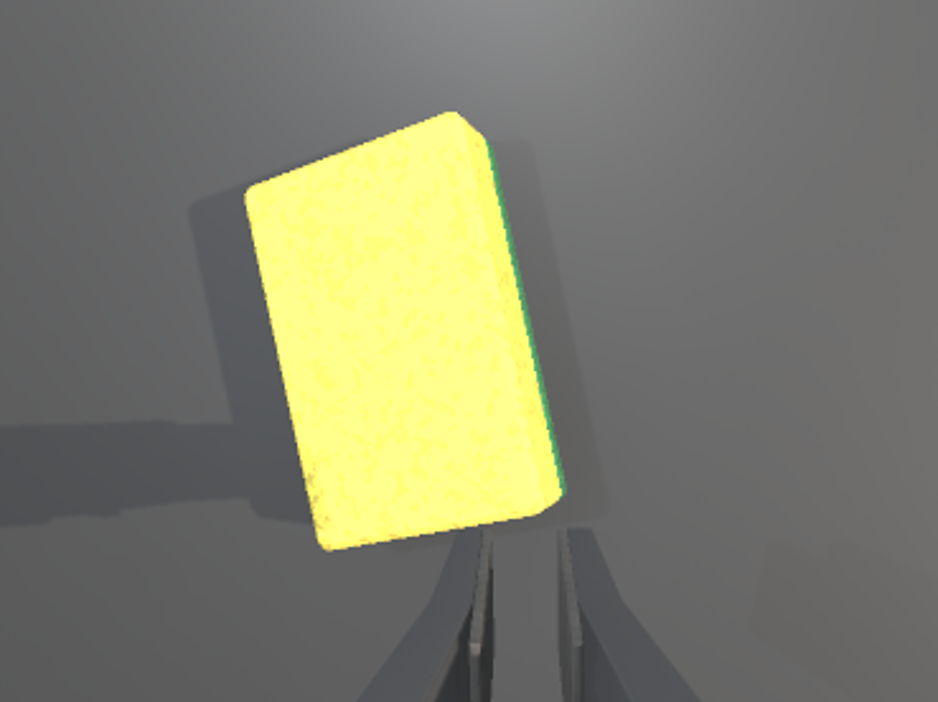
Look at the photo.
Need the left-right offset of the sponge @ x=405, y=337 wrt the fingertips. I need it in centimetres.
3.3 to the left
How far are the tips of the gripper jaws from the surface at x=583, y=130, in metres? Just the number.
0.139
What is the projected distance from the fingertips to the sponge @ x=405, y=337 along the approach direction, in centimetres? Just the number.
8.0
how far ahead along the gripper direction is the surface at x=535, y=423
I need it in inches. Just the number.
2.9
